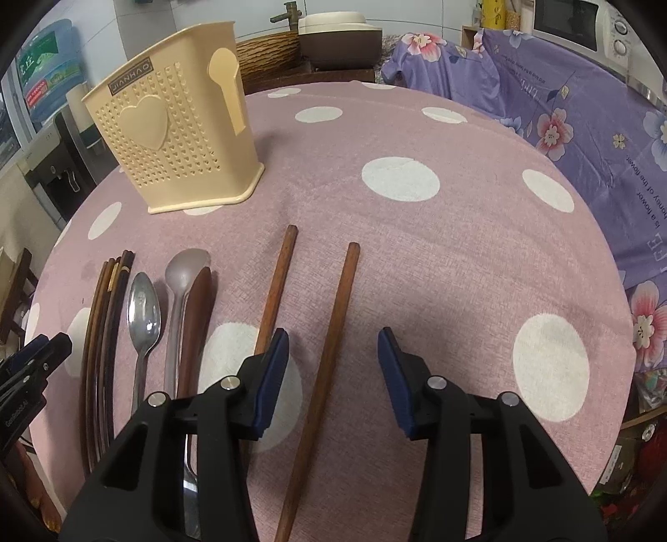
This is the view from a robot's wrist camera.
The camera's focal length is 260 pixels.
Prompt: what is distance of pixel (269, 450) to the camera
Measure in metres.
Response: 0.099 metres

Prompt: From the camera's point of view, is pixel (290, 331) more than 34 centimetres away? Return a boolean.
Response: false

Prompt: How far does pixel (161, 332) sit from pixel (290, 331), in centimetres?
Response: 9.3 centimetres

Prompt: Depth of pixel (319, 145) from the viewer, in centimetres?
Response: 25.8 centimetres

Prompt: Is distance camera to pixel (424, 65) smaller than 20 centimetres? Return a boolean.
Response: false

